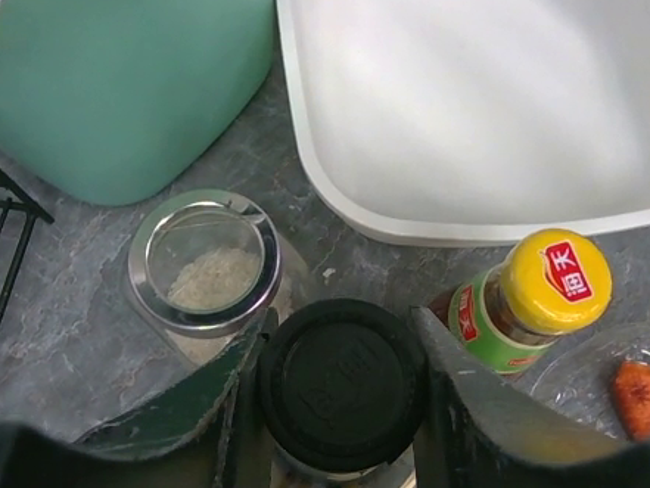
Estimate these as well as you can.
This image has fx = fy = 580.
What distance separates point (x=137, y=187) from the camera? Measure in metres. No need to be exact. 0.36 m
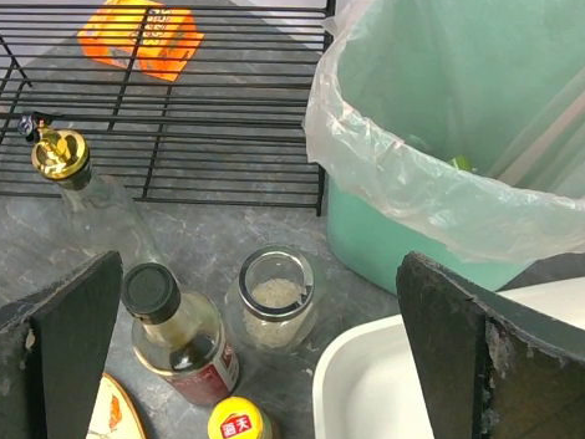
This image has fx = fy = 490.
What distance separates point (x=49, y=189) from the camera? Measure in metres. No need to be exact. 0.59 m
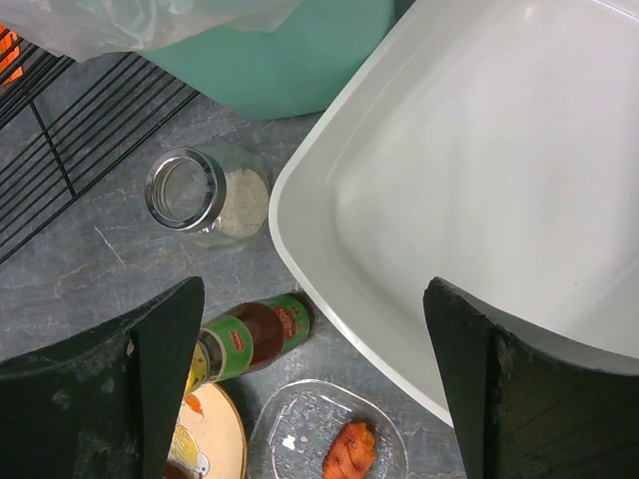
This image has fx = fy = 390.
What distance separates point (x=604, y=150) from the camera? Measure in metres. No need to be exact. 0.32 m
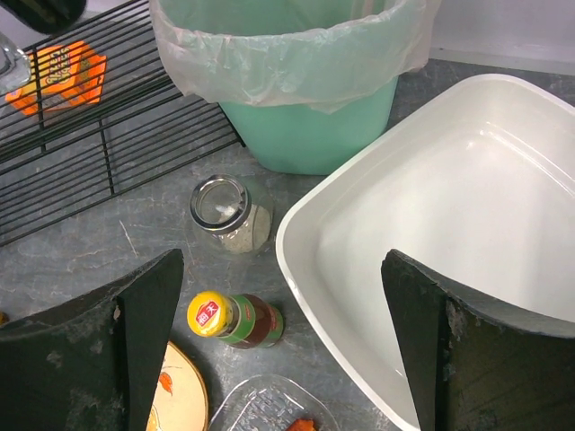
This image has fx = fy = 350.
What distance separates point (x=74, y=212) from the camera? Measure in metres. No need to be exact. 0.54 m
